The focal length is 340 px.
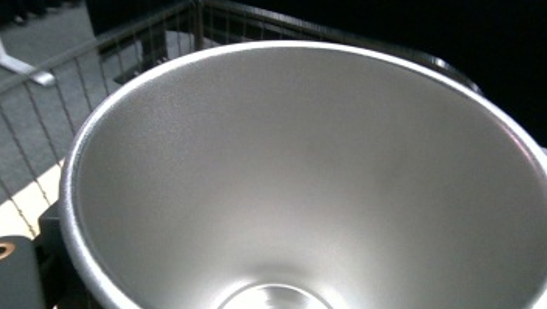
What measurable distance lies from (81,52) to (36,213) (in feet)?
0.611

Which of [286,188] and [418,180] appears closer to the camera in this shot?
[418,180]

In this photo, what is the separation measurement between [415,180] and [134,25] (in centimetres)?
15.5

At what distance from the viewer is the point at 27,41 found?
1.703 m

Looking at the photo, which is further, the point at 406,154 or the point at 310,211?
the point at 310,211

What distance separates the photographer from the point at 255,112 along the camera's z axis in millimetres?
96

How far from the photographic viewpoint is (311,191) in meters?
0.108

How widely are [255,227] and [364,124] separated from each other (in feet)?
0.170

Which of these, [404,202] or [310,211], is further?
[310,211]

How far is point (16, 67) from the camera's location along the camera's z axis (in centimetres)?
147.1

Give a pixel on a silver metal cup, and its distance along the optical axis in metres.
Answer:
(320, 190), 0.107 metres

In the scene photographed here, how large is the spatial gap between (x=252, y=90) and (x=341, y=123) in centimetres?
2.6

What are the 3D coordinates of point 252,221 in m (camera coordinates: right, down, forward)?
(-0.007, 0.023, 0.116)

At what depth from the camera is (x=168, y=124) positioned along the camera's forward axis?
83 millimetres

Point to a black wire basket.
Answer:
(17, 112)

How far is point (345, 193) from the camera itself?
10.3 cm

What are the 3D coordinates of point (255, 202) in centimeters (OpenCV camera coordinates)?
(-0.6, 1.6, 11.3)

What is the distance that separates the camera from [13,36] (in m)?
1.724

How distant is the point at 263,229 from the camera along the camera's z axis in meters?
0.117
